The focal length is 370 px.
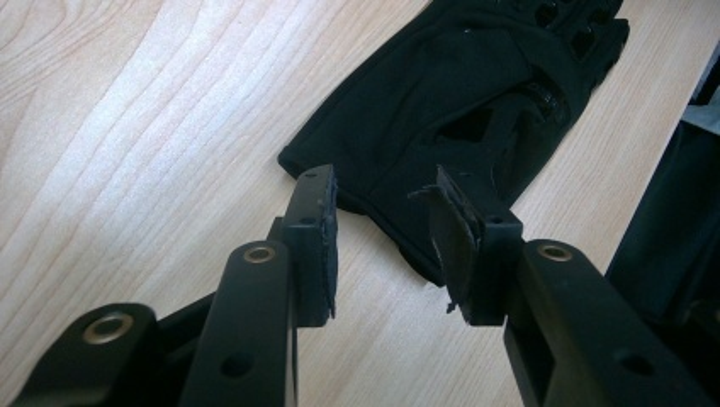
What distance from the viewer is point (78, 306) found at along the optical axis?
0.141 meters

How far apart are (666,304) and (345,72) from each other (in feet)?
0.724

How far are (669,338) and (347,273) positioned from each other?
0.380 ft

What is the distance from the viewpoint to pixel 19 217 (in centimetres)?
14.3

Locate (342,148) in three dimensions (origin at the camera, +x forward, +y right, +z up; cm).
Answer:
(15.7, -0.8, 2.4)

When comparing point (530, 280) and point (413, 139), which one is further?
point (413, 139)

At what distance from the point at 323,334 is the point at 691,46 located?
0.931 feet

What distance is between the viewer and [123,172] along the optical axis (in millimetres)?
153

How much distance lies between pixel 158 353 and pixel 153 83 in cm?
13.9

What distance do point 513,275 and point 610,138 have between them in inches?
6.83

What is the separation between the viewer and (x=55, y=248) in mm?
143

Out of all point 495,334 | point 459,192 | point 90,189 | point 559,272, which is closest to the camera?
point 559,272

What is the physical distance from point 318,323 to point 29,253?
0.130 metres

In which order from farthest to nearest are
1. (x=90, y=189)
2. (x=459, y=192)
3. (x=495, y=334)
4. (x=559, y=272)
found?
(x=495, y=334) > (x=90, y=189) > (x=459, y=192) > (x=559, y=272)

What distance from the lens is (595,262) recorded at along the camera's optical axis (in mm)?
190

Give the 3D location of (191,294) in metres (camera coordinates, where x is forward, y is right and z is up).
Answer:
(0.149, -0.069, -0.037)

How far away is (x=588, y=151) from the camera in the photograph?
0.201m

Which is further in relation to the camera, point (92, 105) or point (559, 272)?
point (92, 105)

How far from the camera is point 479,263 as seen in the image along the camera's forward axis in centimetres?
8.1

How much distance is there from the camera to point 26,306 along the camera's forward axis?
5.43 inches

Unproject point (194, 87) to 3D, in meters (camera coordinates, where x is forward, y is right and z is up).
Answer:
(0.165, -0.074, 0.052)

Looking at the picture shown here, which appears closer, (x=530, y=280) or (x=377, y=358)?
(x=530, y=280)

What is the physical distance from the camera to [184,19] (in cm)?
17.0
